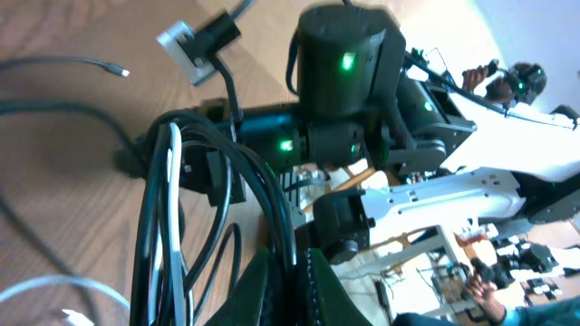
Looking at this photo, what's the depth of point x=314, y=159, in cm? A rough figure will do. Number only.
23
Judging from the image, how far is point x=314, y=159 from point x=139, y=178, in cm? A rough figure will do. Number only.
24
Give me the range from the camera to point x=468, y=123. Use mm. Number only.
238
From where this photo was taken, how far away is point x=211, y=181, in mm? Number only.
217
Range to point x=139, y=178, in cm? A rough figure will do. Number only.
36
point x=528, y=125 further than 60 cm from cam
Nope.
